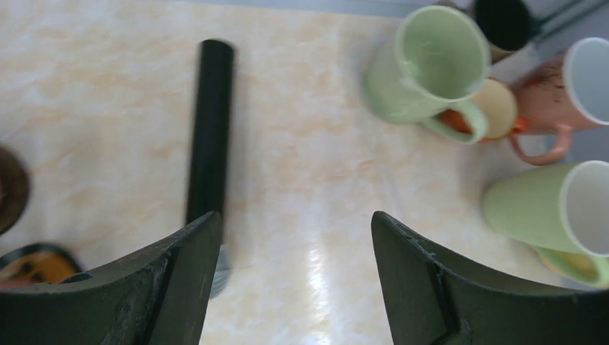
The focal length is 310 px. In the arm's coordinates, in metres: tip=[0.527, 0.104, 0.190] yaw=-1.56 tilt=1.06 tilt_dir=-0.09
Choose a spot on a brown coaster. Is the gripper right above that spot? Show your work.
Brown coaster: at (14, 175)
Spot straight below the gripper: (269, 225)
Error right in the image ≈ -0.220 m
Error up in the image ≈ 0.039 m
Image right, in the arm's axes = (cos(yaw), sin(yaw)) = (cos(-1.56), sin(-1.56)) = (0.011, -1.000)
Image up, in the arm's axes = (-sin(yaw), cos(yaw)) = (1.000, 0.011)
Move = error right × image right + error up × image up = -0.220 × (0.011, -1.000) + 0.039 × (1.000, 0.011) = (0.037, 0.220) m
New position = tip + move = (0.527, 0.104) + (0.037, 0.220) = (0.564, 0.324) m
Distance to move = √(0.037² + 0.220²) = 0.223 m
Lined up (within 0.02 m)? 0.223 ≥ 0.02, so no
